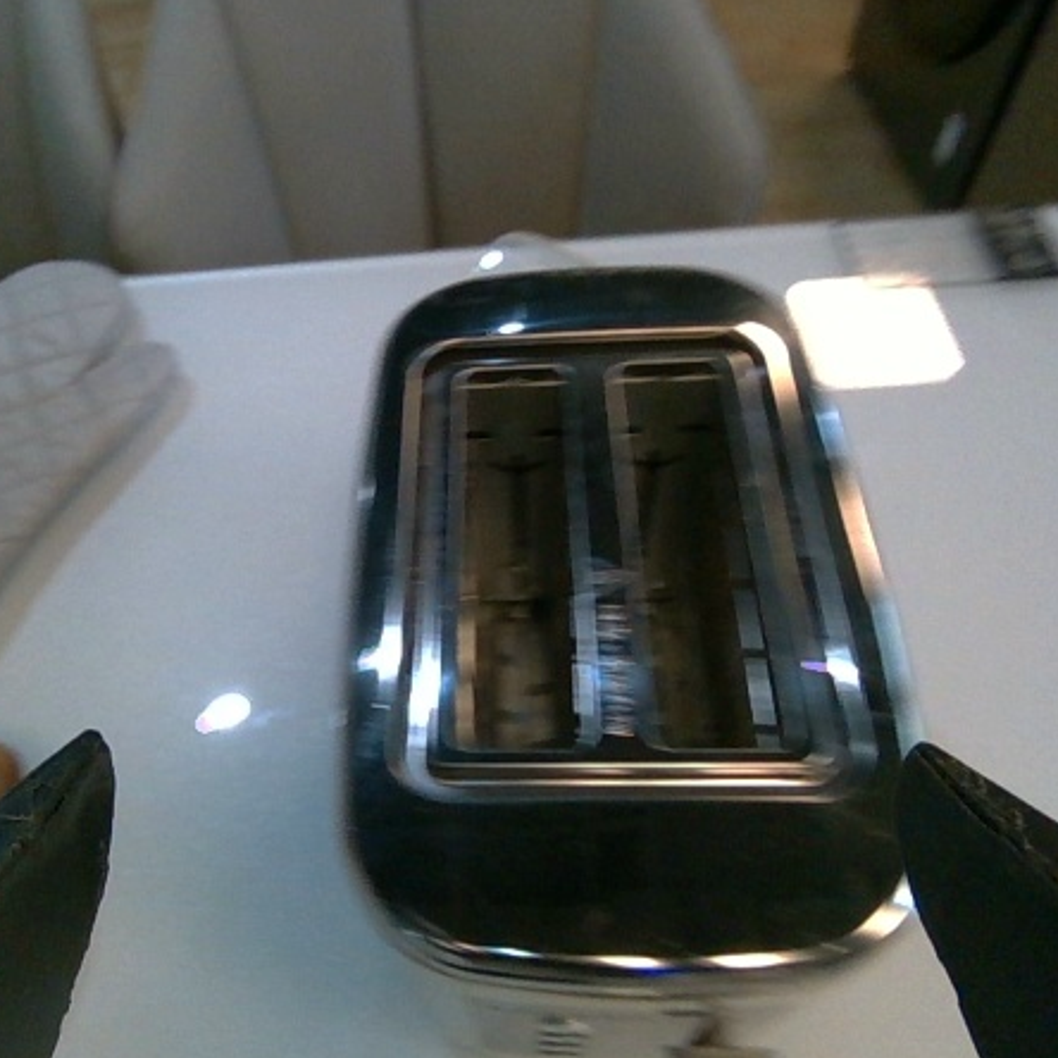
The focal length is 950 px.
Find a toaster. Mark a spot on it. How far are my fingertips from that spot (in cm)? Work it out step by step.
Where the fingertips would meet: at (498, 771), depth ≈ 10.0 cm
Toaster: at (627, 720), depth ≈ 24.8 cm
Ahead = object depth - fingertip depth = 24.8 - 10.0 = 14.8 cm
Right of the fingertips ≈ 4.5 cm
Down from the fingertips ≈ 2.0 cm
Straight-line distance = √(ahead² + right² + down²) = √(14.8² + 4.5² + 2.0²) = 15.6 cm
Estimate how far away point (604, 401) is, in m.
0.316
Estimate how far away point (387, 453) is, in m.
0.314
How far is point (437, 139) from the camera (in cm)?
78.1
